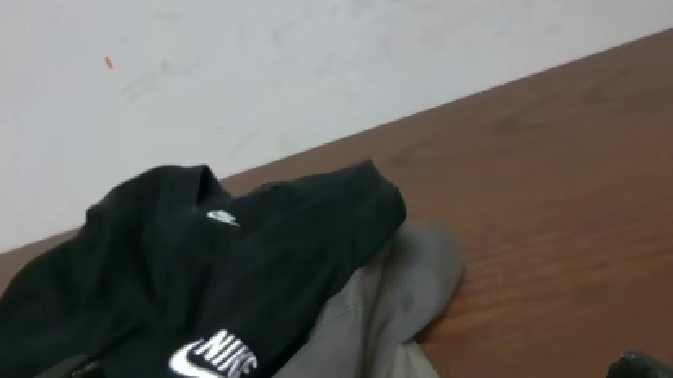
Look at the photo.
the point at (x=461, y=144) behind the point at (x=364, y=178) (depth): 22.9 cm
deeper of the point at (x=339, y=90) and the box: Box not found
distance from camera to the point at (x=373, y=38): 58.2 cm
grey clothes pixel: (x=372, y=373)
